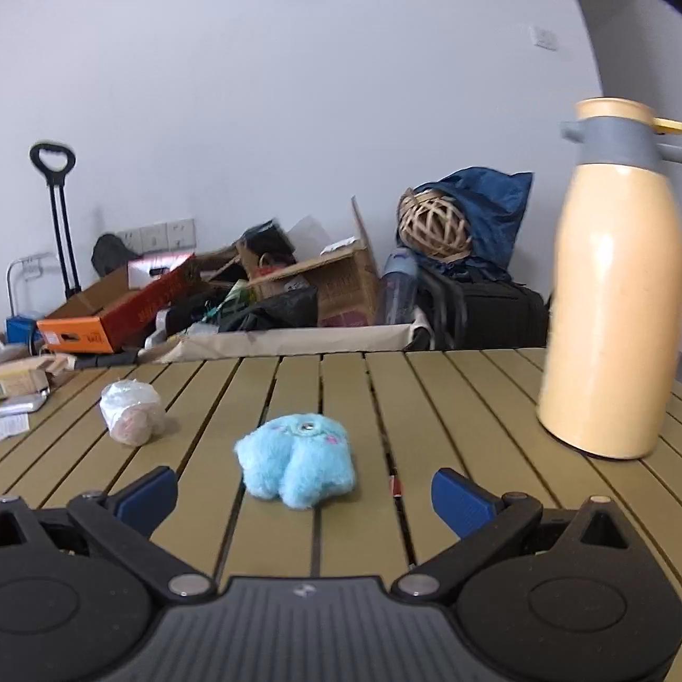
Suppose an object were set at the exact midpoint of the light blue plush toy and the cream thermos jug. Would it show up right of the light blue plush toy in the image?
yes
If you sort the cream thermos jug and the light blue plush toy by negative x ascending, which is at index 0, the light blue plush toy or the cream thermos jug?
the cream thermos jug
